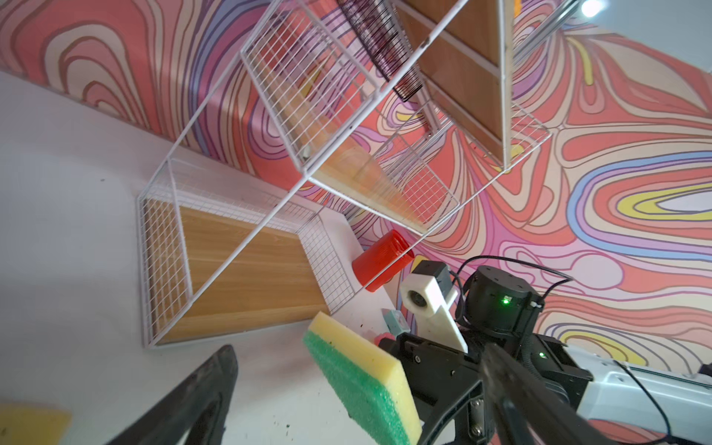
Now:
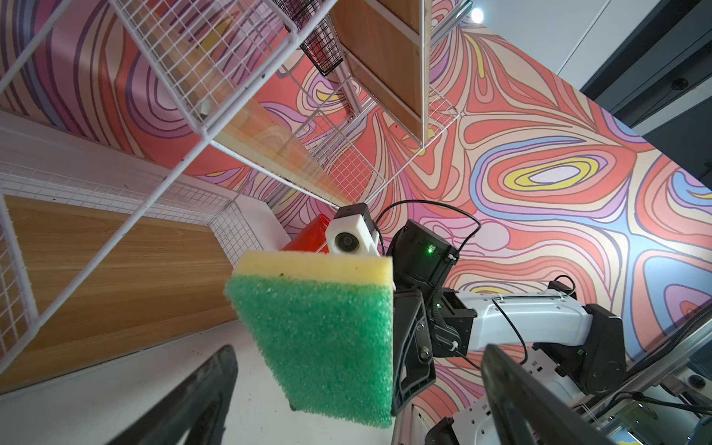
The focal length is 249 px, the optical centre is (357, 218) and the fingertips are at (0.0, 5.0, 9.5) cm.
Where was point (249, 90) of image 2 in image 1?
[340, 138]
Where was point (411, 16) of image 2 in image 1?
[491, 51]
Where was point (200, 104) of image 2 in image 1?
[303, 149]
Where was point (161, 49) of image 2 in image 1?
[279, 106]
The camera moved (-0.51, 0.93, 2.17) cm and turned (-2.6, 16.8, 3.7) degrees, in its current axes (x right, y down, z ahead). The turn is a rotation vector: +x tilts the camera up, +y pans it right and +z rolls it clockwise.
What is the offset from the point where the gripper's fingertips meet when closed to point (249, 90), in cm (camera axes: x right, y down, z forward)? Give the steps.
In image 1: (340, 138)
Lens distortion: small
Without the rotation = (340, 138) rotated by (2.6, -16.8, -3.7) degrees = (256, 123)
Disparity in y = 123 − 90 = 33 px
Pixels from centre = 123 − 218 = -95 px
Depth = (focal length × move down − pixels from centre × move ahead) / disparity = (249 × 0.93 − (-95) × 2.17) / 33 = (231.57 − (-206.15)) / 33 = 437.72 / 33 = 13.3 cm
Right of the camera ≈ -5.8 cm
Down from the camera ≈ -6.4 cm
Offset = (right, down, depth) − fingertips = (-5.8, -6.4, 13.3) − (0.0, 5.0, 9.5) = (-5.8, -11.4, 3.8) cm
Between the fingers? no
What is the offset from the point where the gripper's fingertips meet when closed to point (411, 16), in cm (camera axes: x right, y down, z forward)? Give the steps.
In image 1: (491, 51)
Lens distortion: small
Without the rotation = (491, 51) rotated by (2.6, -16.8, -3.7) degrees = (400, 46)
Disparity in y = 46 − 16 = 30 px
Pixels from centre = 46 − 218 = -172 px
Depth = (focal length × move down − pixels from centre × move ahead) / disparity = (249 × 0.93 − (-172) × 2.17) / 30 = (231.57 − (-373.24)) / 30 = 604.81 / 30 = 20.2 cm
Right of the camera ≈ 4.4 cm
Down from the camera ≈ -15.4 cm
Offset = (right, down, depth) − fingertips = (4.4, -15.4, 20.2) − (0.0, 5.0, 9.5) = (4.4, -20.4, 10.7) cm
Between the fingers? no
